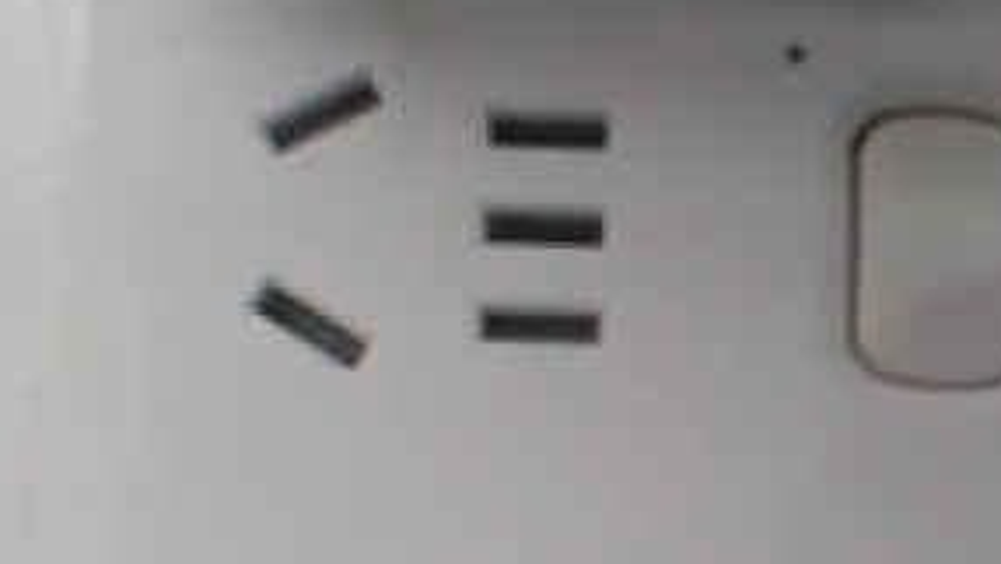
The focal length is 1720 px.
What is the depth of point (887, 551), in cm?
10.5
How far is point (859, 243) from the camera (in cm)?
10.9
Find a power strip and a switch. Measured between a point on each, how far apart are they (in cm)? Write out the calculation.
Power strip: pixel (614, 537), depth: about 10.4 cm
Switch: pixel (939, 176), depth: about 11.0 cm
Gap in the image plane: about 3.1 cm
Depth gap = 11.0 - 10.4 = 0.6 cm
Distance = sqrt(gap in the image plane^2 + depth gap^2) = sqrt(3.1^2 + 0.6^2) = 3.2 cm
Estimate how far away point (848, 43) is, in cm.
11.1
